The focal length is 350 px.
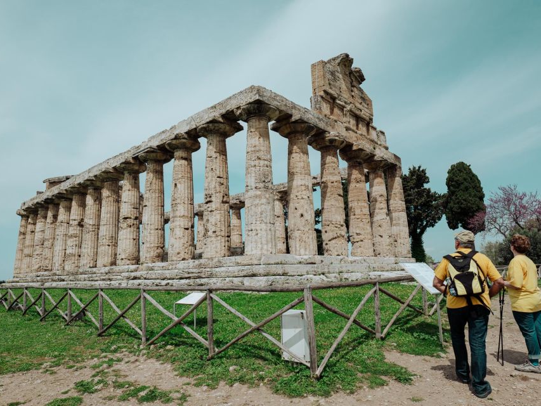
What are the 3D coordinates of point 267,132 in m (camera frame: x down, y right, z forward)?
(-3.08, -0.10, 15.41)

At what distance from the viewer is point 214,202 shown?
53.4 ft

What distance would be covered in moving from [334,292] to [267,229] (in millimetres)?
3646

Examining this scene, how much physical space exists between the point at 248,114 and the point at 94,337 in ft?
33.5

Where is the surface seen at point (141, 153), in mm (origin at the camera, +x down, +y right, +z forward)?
(-2800, -7213, 20088)

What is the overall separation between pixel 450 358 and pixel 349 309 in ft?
11.1

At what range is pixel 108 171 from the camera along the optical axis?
22606 mm

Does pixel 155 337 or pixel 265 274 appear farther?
pixel 265 274

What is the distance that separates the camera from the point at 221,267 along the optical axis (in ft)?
46.9

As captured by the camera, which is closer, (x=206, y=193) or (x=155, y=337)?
(x=155, y=337)

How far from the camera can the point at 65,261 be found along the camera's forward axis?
86.6ft

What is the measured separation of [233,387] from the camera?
5.26 meters

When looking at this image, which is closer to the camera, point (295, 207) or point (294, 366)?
point (294, 366)

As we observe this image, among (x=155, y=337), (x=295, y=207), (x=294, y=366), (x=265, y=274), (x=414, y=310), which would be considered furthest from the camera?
(x=295, y=207)

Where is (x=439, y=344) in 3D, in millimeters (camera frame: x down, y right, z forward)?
(2720, 3242, 6722)

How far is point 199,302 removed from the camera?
22.2 feet

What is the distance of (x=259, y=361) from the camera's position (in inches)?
234

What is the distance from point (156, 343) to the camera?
25.4 feet

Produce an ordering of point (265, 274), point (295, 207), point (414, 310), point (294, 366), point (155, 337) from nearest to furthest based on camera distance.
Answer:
point (294, 366), point (155, 337), point (414, 310), point (265, 274), point (295, 207)

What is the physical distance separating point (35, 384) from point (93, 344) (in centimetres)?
208

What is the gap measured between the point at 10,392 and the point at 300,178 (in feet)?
40.6

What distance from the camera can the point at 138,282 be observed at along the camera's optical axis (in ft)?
55.8

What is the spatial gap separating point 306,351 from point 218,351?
5.77 ft
